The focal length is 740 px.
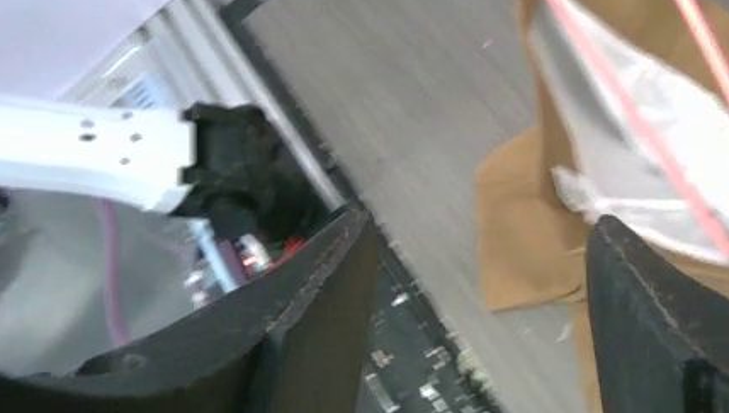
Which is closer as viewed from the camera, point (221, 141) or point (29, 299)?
point (221, 141)

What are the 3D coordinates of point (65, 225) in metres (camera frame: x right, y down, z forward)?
(-0.294, 0.016, 0.802)

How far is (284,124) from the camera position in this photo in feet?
2.327

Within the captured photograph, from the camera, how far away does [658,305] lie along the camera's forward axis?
0.090m

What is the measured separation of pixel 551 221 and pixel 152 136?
0.290 metres

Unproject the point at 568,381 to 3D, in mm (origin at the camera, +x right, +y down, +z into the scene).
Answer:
(147, 125, 521)

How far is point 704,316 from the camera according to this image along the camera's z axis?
86 mm

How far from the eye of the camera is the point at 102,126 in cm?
51.1

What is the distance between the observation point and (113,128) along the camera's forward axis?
515mm

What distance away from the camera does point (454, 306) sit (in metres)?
0.580

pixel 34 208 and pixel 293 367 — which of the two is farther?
pixel 34 208

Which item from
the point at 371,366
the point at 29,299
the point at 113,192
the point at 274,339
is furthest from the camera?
the point at 29,299

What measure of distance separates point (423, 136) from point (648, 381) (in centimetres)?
55.6

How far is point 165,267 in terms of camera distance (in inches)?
28.52

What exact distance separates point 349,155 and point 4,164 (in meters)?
0.270

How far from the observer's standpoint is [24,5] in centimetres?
75.8

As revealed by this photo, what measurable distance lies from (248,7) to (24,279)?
0.352 m

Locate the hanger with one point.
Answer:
(697, 43)
